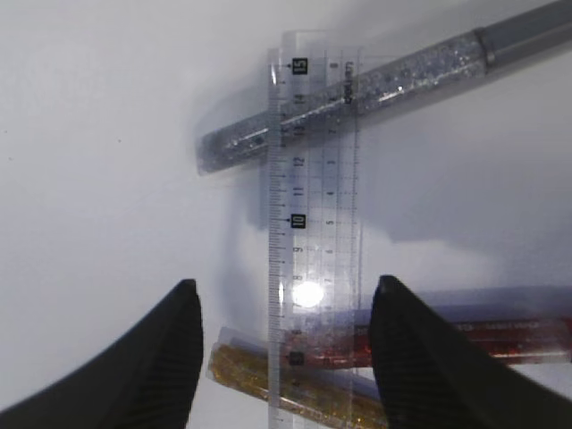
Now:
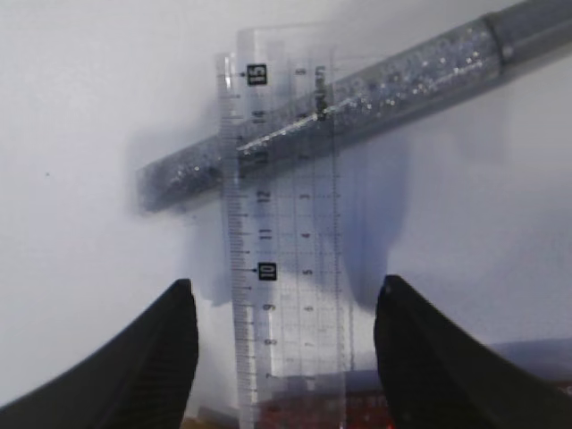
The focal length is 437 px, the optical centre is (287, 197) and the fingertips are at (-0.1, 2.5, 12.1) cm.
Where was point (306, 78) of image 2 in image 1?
[337, 70]
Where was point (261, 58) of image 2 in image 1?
[302, 54]
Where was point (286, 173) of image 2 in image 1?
[318, 144]
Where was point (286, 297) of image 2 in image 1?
[312, 242]
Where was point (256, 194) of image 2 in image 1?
[293, 159]
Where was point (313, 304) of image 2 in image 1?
[333, 248]
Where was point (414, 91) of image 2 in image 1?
[419, 84]
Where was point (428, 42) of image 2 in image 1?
[433, 47]
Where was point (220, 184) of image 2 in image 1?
[265, 151]
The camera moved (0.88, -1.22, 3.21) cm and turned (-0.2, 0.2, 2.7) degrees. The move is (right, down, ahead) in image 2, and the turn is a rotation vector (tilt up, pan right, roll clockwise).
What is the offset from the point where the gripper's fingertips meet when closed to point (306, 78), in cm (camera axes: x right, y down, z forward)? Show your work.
Same point in image 1: (337, 70)
Lens distortion: small
Corrected for the turn = (337, 70) rotated by (0.2, -0.2, -2.7) degrees = (329, 66)
Parallax in x = 329 - 306 = 23 px
Pixels from centre = 329 - 287 = 42 px
Depth = (focal length × move right - pixels from centre × move ahead) / parallax = (437 × 0.88 - 42 × 3.21) / 23 = (384.56 - 134.82) / 23 = 249.74 / 23 = 10.9 cm
Right of the camera = (x - centre x) × depth / focal length = (306 - 287) × 10.9 / 437 = 0.5 cm
Down from the camera = (y - centre y) × depth / focal length = (78 - 197) × 10.9 / 437 = -3.0 cm
Offset = (right, down, depth) - fingertips = (0.5, -3.0, 10.9) - (-0.1, 2.5, 12.1) = (0.6, -5.5, -1.2) cm
If I closed now, would that point be between the fingertips? no
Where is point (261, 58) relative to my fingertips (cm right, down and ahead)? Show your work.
Same point in image 1: (302, 54)
Lens distortion: small
Corrected for the turn = (302, 54) rotated by (0.2, -0.2, -2.7) degrees = (294, 52)
Parallax in x = 294 - 261 = 33 px
Pixels from centre = 294 - 287 = 7 px
Depth = (focal length × move right - pixels from centre × move ahead) / parallax = (437 × 0.88 - 7 × 3.21) / 33 = (384.56 - 22.47) / 33 = 362.09 / 33 = 11.0 cm
Right of the camera = (x - centre x) × depth / focal length = (261 - 287) × 11.0 / 437 = -0.7 cm
Down from the camera = (y - centre y) × depth / focal length = (58 - 197) × 11.0 / 437 = -3.5 cm
Offset = (right, down, depth) - fingertips = (-0.7, -3.5, 11.0) - (-0.1, 2.5, 12.1) = (-0.6, -6.0, -1.1) cm
If I closed now, would that point be between the fingertips? no
